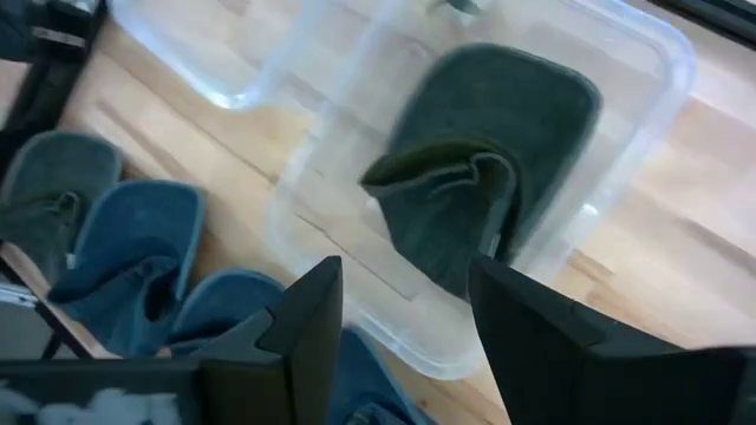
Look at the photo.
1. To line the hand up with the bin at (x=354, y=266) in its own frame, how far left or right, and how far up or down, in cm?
The gripper should go 3.5 cm to the left and 15.0 cm down.
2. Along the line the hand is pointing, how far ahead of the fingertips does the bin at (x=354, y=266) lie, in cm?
Estimated 28.2 cm.
